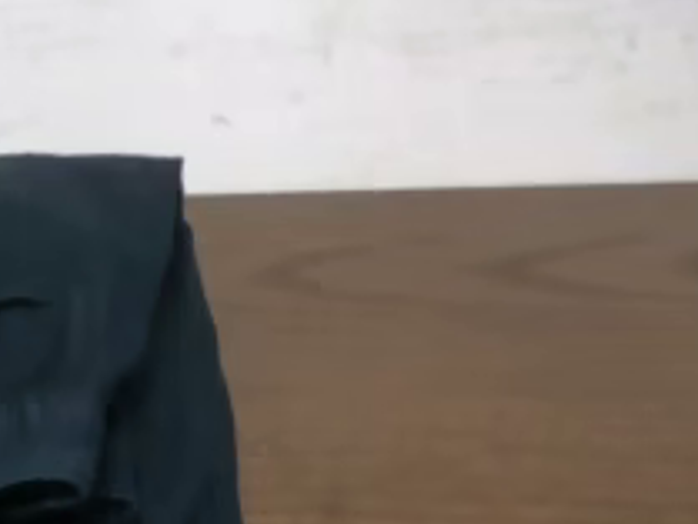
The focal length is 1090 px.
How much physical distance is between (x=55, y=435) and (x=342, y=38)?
36.0 centimetres

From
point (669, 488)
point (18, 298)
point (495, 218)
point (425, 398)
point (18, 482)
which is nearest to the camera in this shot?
point (18, 482)

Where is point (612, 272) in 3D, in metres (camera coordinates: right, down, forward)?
(0.123, 0.006, 0.552)

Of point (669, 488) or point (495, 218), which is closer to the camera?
point (669, 488)

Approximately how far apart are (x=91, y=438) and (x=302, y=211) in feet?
1.095

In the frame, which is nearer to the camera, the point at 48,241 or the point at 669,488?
the point at 48,241

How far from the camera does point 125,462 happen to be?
1.007ft

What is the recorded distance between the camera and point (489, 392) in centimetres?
45.1

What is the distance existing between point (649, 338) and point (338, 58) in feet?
0.719

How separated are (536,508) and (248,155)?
0.967ft

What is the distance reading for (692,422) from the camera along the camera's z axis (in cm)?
43.9

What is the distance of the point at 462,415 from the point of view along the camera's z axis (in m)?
0.435

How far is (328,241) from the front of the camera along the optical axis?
0.567m

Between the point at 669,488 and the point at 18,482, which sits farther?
the point at 669,488

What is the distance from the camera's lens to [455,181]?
2.083 ft

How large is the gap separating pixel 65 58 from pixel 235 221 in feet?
0.411

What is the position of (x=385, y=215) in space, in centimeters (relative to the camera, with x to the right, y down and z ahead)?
(1.7, -2.4, 59.9)

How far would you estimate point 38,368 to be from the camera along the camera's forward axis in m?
0.307

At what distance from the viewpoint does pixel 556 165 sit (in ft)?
2.096

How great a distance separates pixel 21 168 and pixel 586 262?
0.924 feet

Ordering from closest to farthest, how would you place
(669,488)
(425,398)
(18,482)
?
(18,482)
(669,488)
(425,398)

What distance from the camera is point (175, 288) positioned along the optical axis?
0.406m

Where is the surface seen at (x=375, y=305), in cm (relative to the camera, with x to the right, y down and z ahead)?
(1.0, 2.1, 51.0)
